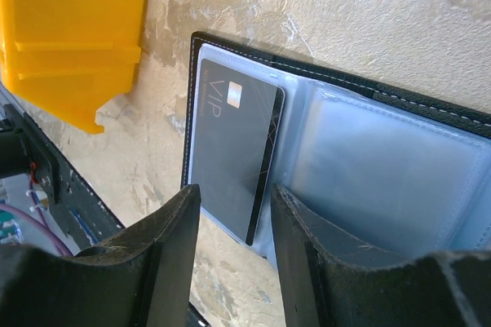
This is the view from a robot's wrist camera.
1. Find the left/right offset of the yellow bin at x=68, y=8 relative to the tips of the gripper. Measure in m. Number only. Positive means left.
0.08
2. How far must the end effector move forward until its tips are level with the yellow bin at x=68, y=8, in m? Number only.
0.08
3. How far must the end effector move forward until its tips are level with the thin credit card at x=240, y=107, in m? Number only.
0.03
